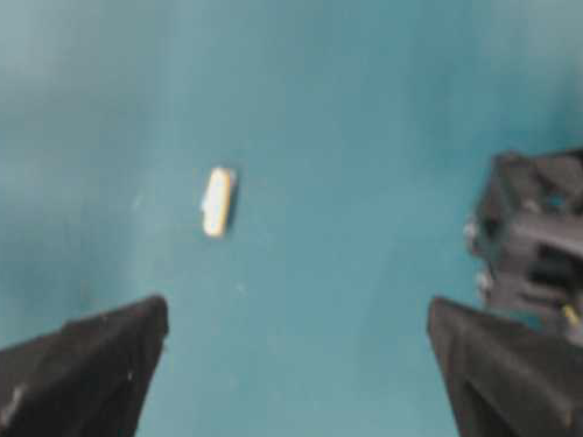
breadth of the rod at (218,202) - 15 millimeters.
the rod at (218,202) estimated length - 30 millimeters.
